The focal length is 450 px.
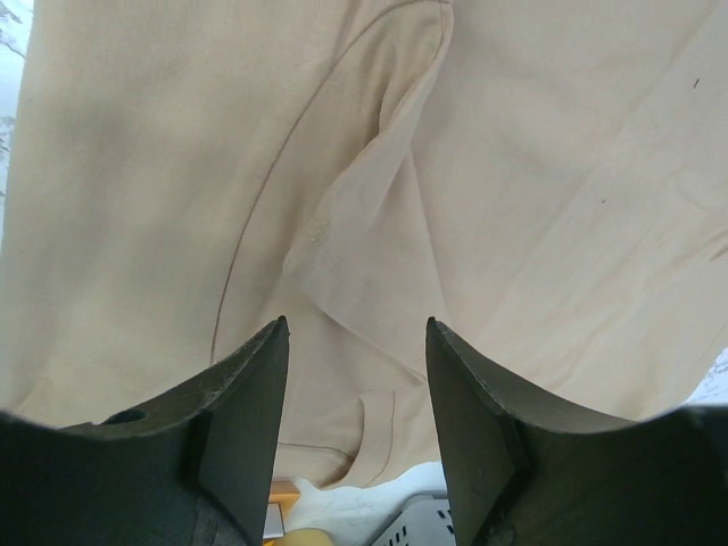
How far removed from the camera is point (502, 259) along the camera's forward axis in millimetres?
237

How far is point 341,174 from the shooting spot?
175 millimetres

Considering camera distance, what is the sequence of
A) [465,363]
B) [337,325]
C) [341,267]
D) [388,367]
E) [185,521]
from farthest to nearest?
1. [388,367]
2. [337,325]
3. [341,267]
4. [465,363]
5. [185,521]

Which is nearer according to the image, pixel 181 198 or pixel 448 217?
pixel 181 198

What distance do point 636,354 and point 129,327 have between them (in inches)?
13.49

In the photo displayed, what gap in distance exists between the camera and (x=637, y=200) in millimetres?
239

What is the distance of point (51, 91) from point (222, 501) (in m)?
0.135

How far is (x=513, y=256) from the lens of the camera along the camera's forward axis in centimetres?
23.8

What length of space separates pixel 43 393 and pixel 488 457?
0.212 metres

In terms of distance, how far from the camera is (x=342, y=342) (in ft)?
0.785

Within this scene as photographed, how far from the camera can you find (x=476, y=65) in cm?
17.1

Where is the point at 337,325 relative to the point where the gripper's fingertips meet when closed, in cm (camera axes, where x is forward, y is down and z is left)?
(8.2, 0.6, 1.1)

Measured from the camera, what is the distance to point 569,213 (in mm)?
231

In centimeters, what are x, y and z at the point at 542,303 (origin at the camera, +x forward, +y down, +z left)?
(26.7, 1.8, -10.9)

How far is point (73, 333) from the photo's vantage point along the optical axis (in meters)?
0.190

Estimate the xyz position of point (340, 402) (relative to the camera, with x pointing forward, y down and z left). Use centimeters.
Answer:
(26.8, 7.7, 1.3)

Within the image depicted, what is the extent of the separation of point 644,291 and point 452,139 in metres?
0.193

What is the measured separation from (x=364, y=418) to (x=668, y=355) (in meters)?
0.252

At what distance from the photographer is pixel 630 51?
0.186 m

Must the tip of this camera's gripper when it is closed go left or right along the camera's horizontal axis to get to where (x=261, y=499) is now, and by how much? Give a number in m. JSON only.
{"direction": "left", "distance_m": 0.023}

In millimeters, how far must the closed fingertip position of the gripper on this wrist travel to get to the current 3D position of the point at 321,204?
61

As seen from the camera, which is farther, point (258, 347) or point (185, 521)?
point (258, 347)

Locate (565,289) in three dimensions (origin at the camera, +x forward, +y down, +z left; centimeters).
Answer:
(26.6, 0.9, -12.3)

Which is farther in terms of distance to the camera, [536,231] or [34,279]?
[536,231]

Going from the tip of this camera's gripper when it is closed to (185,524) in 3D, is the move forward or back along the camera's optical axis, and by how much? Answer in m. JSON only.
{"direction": "back", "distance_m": 0.081}

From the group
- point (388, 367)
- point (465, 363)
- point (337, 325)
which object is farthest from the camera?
point (388, 367)

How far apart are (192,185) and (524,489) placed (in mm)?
151
